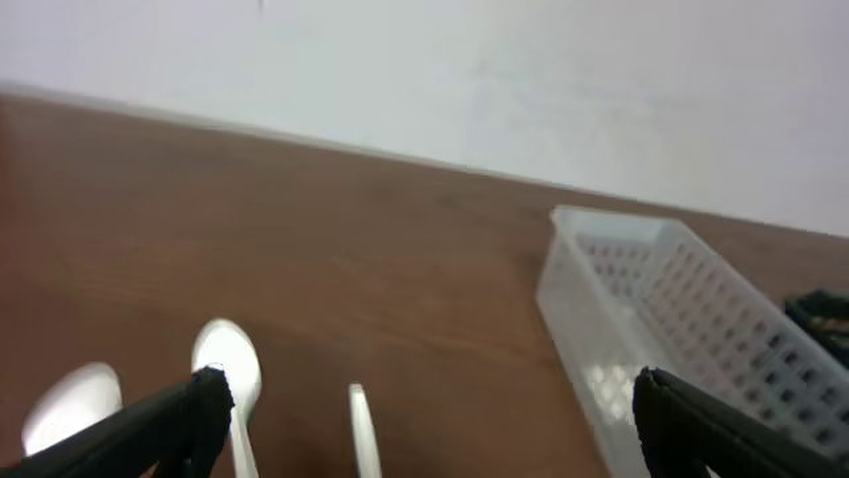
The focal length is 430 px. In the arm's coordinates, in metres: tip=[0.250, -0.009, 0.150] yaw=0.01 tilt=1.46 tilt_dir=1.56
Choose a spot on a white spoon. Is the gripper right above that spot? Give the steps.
White spoon: pixel (226, 352)
Going straight down, the gripper lands: below the image
Offset right in the image ≈ -0.104 m
Offset up in the image ≈ 0.135 m
Image right, in the arm's axes = (cos(yaw), sin(yaw)) = (cos(0.01), sin(0.01)) = (1.000, 0.010)
Image up, in the arm's axes = (-sin(yaw), cos(yaw)) = (-0.010, 1.000)
Move = offset right × image right + offset up × image up = -0.104 × (1.000, 0.010) + 0.135 × (-0.010, 1.000) = (-0.105, 0.134) m
Target = tip + move = (0.250, -0.009) + (-0.105, 0.134) = (0.145, 0.125) m
Distance to move = √((-0.105)² + 0.134²) = 0.170 m
Lined up (within 0.02 m)? 0.170 ≥ 0.02, so no
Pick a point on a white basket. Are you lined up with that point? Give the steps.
White basket: pixel (650, 304)
Going straight down, the gripper lands: below the image
Offset right in the image ≈ 0.225 m
Offset up in the image ≈ 0.225 m
Image right, in the arm's axes = (cos(yaw), sin(yaw)) = (cos(0.01), sin(0.01)) = (1.000, 0.010)
Image up, in the arm's axes = (-sin(yaw), cos(yaw)) = (-0.010, 1.000)
Move = offset right × image right + offset up × image up = 0.225 × (1.000, 0.010) + 0.225 × (-0.010, 1.000) = (0.223, 0.227) m
Target = tip + move = (0.250, -0.009) + (0.223, 0.227) = (0.473, 0.218) m
Distance to move = √(0.223² + 0.227²) = 0.318 m
Lined up (within 0.02 m)? 0.318 ≥ 0.02, so no
